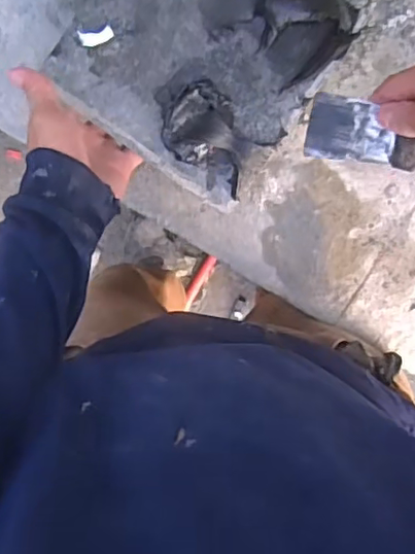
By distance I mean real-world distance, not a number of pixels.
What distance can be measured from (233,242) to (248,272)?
0.103ft

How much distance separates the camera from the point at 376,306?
570mm

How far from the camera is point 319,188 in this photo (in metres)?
0.552

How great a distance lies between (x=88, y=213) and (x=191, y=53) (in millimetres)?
165

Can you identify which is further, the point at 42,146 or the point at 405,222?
the point at 405,222

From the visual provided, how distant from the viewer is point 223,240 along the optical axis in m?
0.566

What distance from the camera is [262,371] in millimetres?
394

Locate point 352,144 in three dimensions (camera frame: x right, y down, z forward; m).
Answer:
(0.113, -0.103, 0.481)

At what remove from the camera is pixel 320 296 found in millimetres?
569

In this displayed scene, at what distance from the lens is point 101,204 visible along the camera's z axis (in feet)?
1.496

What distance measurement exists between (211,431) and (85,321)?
27.7 centimetres

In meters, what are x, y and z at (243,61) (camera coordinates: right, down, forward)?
(0.030, -0.179, 0.506)

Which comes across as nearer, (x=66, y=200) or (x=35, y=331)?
(x=35, y=331)

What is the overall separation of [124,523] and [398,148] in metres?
0.329

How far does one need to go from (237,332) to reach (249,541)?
0.261 m

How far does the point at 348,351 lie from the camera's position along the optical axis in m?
0.518

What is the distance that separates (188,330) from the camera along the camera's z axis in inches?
20.73

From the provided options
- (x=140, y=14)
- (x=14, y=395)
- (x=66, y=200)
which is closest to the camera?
(x=14, y=395)

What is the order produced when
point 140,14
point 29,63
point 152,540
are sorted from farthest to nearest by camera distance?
1. point 29,63
2. point 140,14
3. point 152,540

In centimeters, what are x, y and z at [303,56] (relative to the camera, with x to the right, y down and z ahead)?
(8.0, -18.4, 50.8)

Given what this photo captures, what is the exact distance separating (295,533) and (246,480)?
3.8 centimetres

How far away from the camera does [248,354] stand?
0.415 m
